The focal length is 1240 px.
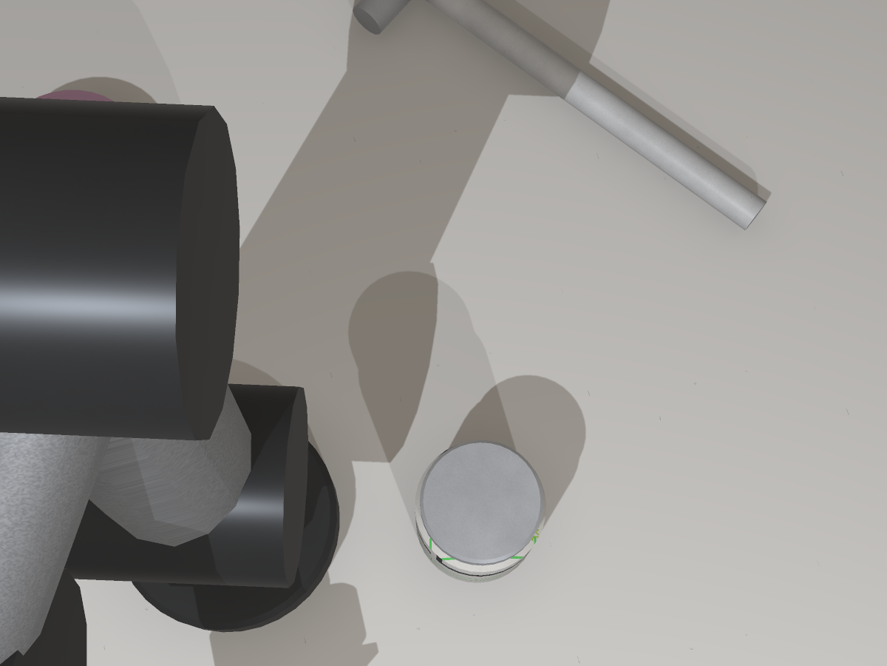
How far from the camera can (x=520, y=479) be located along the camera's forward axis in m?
0.745

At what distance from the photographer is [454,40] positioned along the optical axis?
935mm

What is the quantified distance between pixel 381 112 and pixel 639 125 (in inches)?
7.41

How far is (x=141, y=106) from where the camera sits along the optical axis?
391mm

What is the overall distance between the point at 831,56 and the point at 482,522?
0.462 meters

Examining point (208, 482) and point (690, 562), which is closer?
point (208, 482)

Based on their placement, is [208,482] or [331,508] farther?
[331,508]

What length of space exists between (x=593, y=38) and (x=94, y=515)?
1.733 feet

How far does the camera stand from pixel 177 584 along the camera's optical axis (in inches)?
30.89

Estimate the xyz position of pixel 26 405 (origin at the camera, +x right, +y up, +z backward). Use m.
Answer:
(-0.125, -0.022, -0.372)

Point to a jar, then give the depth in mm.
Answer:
(479, 510), 739 mm

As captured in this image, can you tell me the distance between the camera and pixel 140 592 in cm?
78.7

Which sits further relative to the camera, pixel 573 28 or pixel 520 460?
pixel 573 28

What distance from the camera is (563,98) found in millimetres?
911

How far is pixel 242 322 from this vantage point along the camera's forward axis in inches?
34.28

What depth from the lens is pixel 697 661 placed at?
80.9cm

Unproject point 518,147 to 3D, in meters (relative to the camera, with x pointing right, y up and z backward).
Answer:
(0.055, 0.135, -0.911)

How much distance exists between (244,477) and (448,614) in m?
0.252
